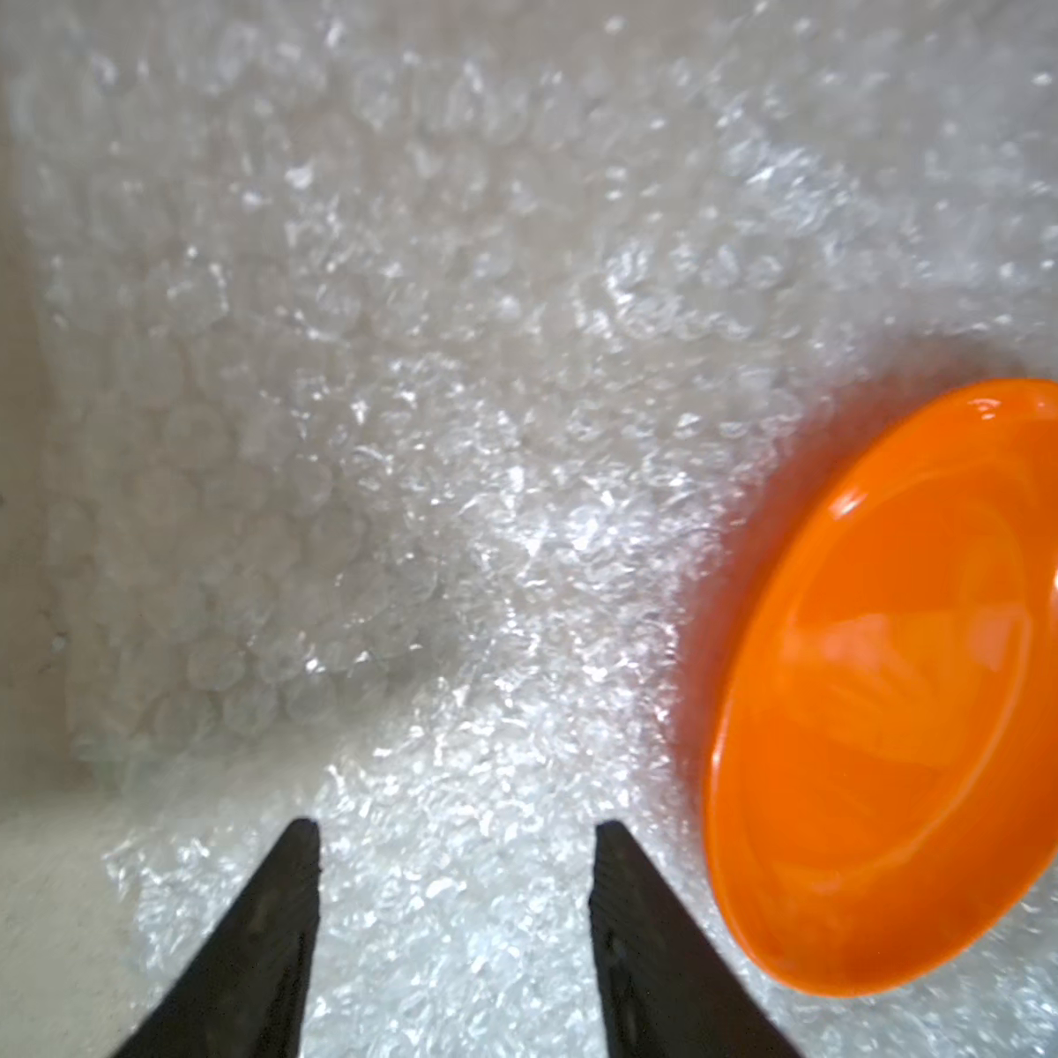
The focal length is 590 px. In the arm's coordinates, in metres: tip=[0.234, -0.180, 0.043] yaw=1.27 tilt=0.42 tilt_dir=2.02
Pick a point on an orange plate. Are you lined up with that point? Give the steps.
Orange plate: pixel (933, 685)
Going straight down, the gripper lands at: (407, 746)
Gap right in the picture ≈ 0.145 m
Gap up in the picture ≈ -0.005 m, after correcting for the viewing angle (in raw pixels, the point is above the landing spot)
Picture right, in the arm's axes = (cos(yaw), sin(yaw)) = (cos(1.27), sin(1.27)) = (0.296, 0.955)
Picture up, in the arm's axes = (-sin(yaw), cos(yaw)) = (-0.955, 0.296)
Move = gap right × picture right + gap up × picture up = 0.145 × (0.296, 0.955) + (-0.005) × (-0.955, 0.296) = (0.048, 0.137) m
Target = tip + move = (0.234, -0.180) + (0.048, 0.137) = (0.282, -0.043) m
Distance to move = √(0.048² + 0.137²) = 0.145 m
Lined up (within 0.02 m)? 0.145 ≥ 0.02, so no
